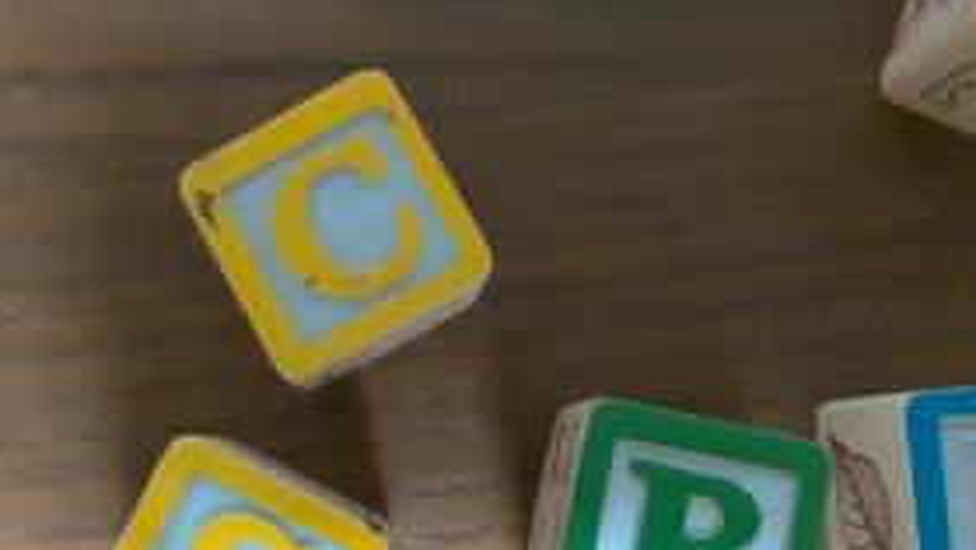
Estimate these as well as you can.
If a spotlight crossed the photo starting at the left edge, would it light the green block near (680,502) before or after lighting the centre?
after

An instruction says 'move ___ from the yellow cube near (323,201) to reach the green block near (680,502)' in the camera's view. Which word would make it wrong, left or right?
left

